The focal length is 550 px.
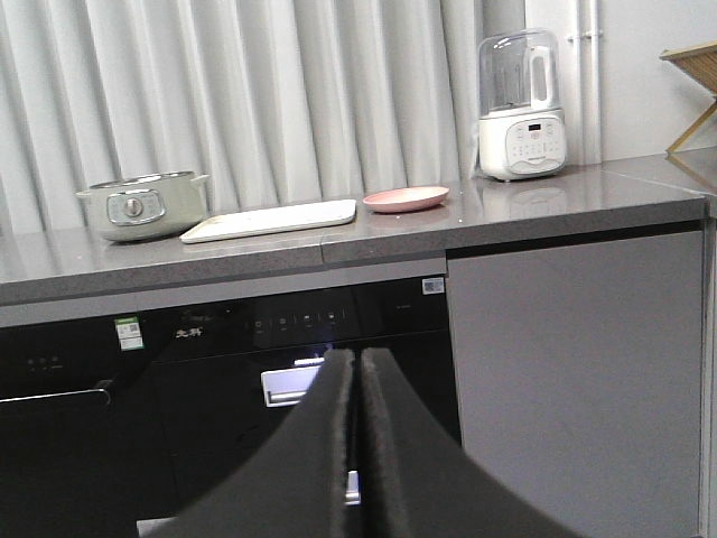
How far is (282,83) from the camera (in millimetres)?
1572

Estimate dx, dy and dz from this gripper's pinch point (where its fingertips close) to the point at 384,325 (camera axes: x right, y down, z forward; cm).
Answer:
(5.2, 11.2, 95.8)

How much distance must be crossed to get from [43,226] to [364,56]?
109.6cm

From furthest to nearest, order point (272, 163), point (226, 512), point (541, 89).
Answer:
point (272, 163) > point (541, 89) > point (226, 512)

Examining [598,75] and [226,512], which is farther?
[598,75]

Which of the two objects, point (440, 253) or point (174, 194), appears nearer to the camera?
point (440, 253)

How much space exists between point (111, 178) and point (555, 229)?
1300 mm

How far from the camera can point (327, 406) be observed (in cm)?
9.1

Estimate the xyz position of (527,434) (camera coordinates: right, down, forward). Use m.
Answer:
(0.340, 0.366, 1.125)

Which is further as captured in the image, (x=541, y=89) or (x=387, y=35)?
(x=387, y=35)

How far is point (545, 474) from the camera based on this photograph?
1.147 metres

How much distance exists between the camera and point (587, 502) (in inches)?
45.75

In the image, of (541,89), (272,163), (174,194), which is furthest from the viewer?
(272,163)

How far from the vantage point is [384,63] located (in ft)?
5.045

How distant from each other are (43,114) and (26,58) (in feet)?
0.517

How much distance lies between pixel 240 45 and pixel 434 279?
3.010 ft

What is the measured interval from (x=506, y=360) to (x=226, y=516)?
3.552 feet

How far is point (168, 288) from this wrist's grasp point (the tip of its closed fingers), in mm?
976

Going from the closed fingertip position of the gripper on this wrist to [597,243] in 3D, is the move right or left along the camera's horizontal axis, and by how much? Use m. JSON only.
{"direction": "right", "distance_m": 0.438}

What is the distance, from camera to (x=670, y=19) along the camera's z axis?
1.506 m

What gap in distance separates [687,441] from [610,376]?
0.719 ft

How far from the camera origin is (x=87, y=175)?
165.9cm

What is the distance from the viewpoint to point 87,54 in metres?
1.595

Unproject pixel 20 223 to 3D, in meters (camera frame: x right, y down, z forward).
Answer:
(-1.016, -0.088, 1.686)

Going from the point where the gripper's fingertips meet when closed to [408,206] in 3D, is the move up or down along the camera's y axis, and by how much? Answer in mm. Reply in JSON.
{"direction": "up", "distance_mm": 129}

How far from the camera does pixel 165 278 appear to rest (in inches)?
40.21

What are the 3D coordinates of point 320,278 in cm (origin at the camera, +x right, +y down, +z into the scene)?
(-7.1, 5.0, 105.3)
